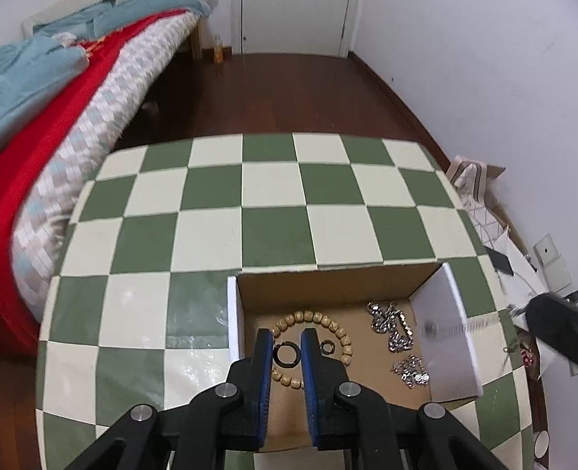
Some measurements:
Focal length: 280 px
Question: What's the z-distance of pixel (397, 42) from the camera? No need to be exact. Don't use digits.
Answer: One hundred twenty-eight centimetres.

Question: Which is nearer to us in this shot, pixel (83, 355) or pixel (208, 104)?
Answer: Pixel (83, 355).

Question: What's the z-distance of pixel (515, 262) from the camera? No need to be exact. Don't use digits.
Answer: Sixty-two centimetres.

